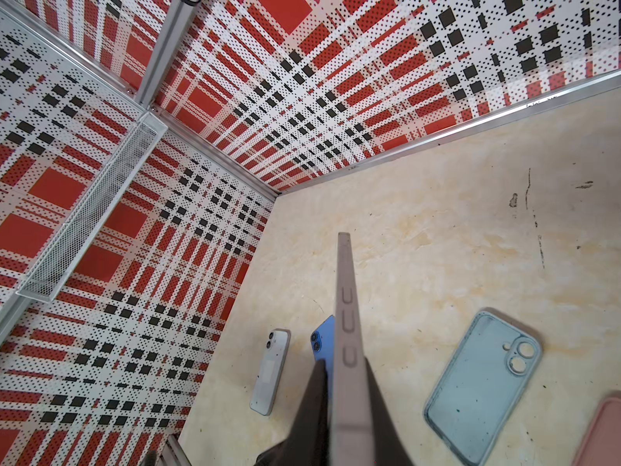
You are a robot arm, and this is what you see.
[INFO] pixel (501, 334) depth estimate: 29.0 cm
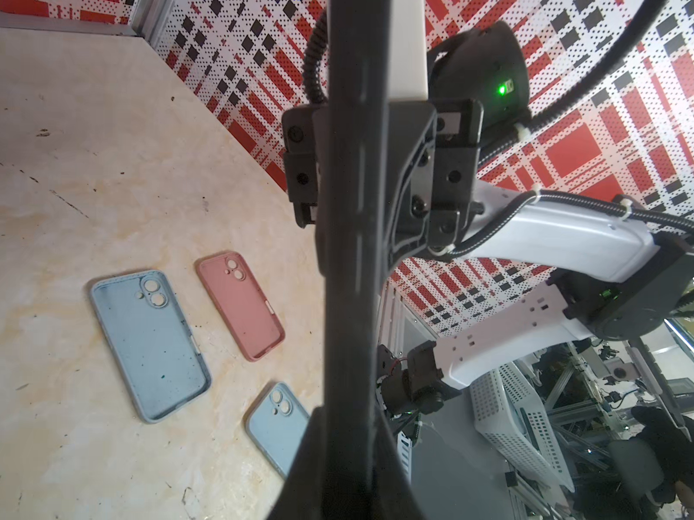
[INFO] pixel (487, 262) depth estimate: 71.0 cm
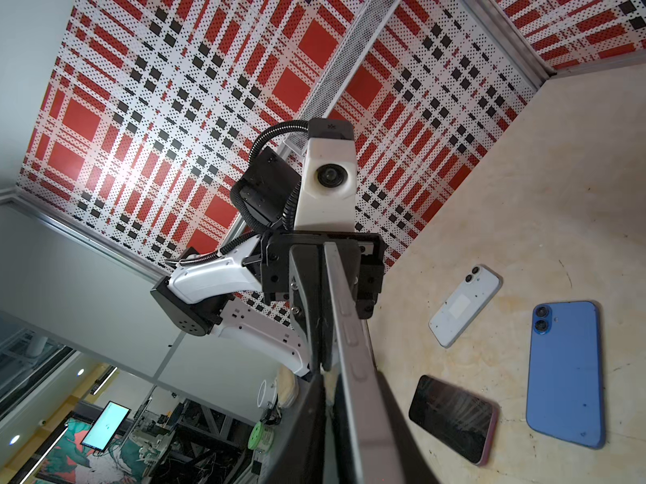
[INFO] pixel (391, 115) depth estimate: 69.0 cm
